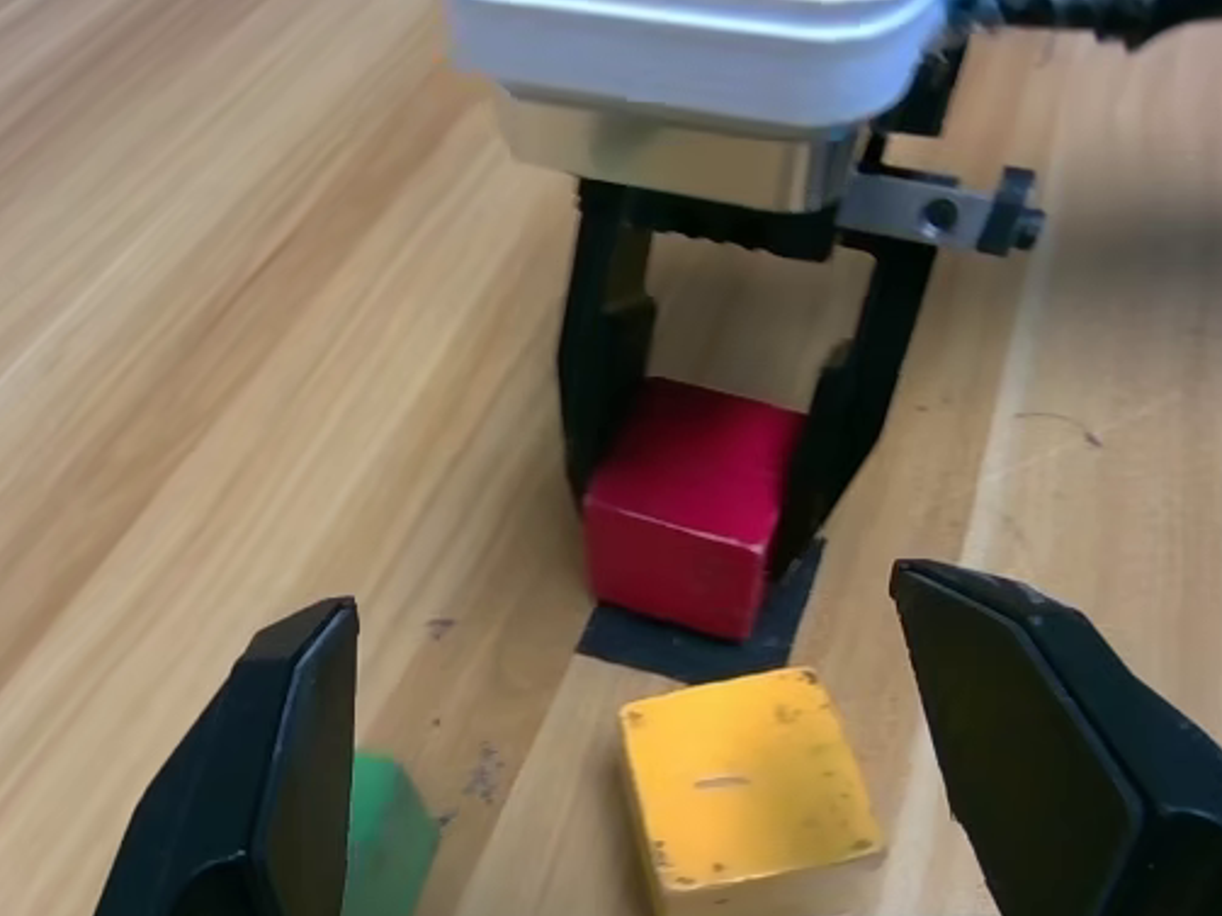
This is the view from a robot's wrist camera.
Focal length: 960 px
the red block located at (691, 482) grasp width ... 41 millimetres
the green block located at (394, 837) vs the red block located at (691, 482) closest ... The green block
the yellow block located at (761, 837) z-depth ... 165 millimetres
